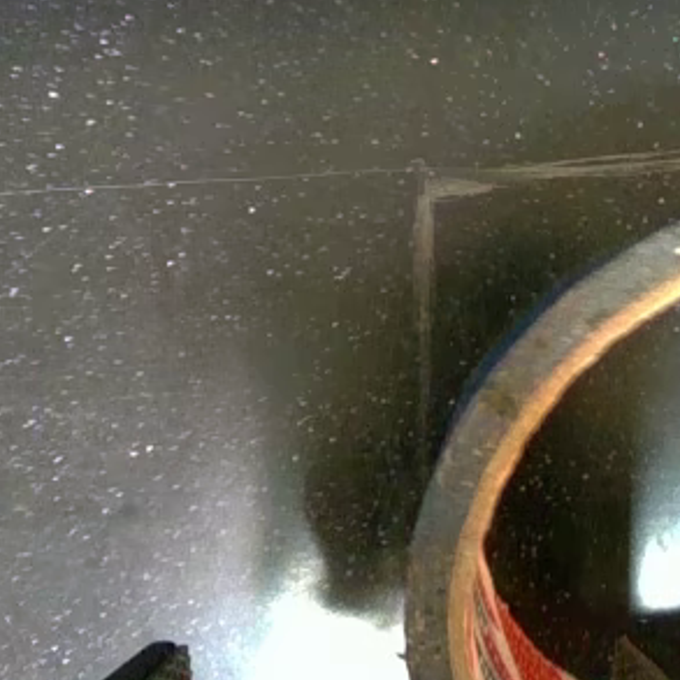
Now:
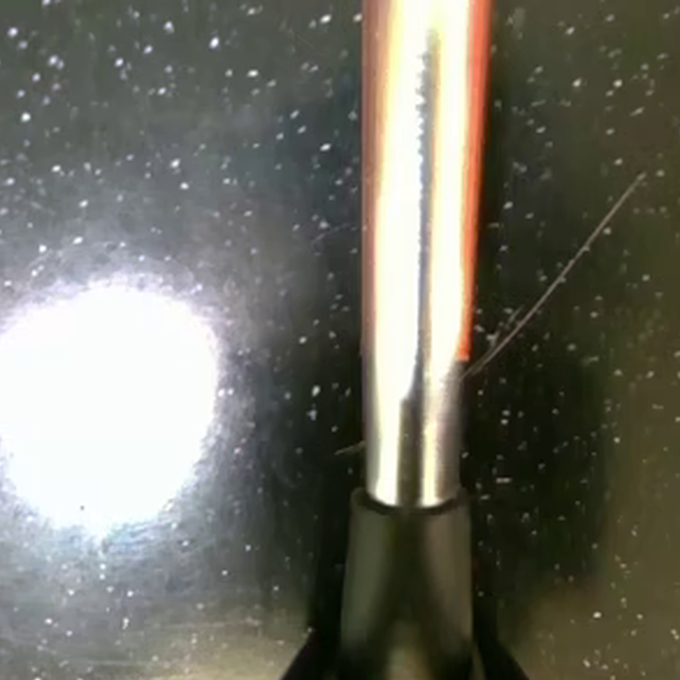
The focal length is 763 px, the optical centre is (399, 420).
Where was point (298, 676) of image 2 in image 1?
on the gripper
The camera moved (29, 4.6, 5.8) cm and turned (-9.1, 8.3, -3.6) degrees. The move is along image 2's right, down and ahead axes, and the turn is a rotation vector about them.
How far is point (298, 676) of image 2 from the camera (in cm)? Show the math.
In image 1: it moves with the camera, so can't triangulate
Estimated depth ~ 8.4 cm
